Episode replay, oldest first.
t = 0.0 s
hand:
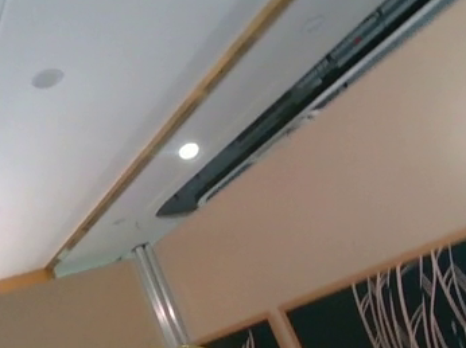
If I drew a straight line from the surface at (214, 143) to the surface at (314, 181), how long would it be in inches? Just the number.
132.8
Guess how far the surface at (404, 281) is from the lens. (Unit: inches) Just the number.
25.0
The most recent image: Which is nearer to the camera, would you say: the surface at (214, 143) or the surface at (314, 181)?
surface at (314, 181)
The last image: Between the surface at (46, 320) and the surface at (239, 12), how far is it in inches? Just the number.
80.5
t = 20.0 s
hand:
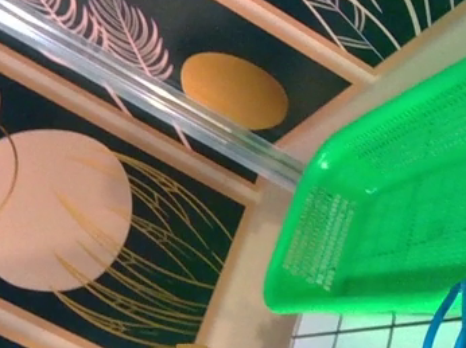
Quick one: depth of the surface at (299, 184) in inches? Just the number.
30.6
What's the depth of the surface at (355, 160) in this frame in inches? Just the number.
29.6
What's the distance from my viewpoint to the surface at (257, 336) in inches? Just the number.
33.2
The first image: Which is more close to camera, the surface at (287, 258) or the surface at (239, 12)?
surface at (287, 258)
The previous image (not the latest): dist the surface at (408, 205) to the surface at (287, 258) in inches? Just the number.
8.2
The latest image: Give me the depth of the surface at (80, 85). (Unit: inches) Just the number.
33.5
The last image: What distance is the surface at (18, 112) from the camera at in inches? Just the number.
31.2
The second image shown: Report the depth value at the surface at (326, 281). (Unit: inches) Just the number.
28.9
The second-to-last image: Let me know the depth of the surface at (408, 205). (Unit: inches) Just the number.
24.3
